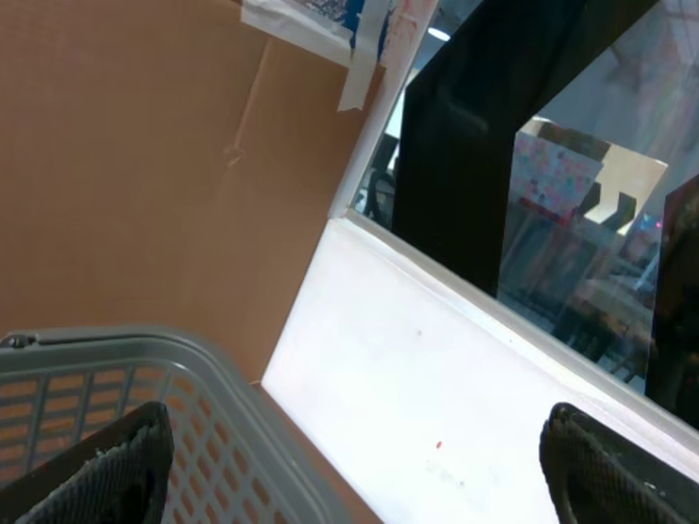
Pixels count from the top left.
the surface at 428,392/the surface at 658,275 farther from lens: surface at 428,392
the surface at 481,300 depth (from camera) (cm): 66.0
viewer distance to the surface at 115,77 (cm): 46.8
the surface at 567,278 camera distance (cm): 60.4
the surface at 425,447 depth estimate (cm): 68.1
